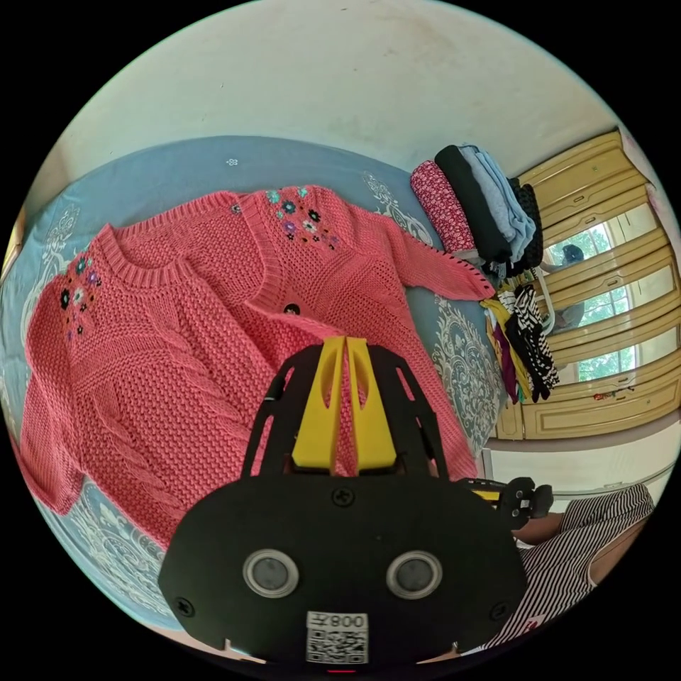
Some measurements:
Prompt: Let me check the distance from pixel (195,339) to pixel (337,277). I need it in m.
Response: I get 0.200 meters.

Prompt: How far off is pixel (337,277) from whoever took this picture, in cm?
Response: Approximately 27.6 centimeters.

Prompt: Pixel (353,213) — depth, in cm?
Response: 31.4 centimeters.

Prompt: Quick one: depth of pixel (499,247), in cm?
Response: Roughly 40.0 centimeters.

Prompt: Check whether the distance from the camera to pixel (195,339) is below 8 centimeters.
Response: No

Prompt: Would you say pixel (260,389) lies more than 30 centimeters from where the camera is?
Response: No

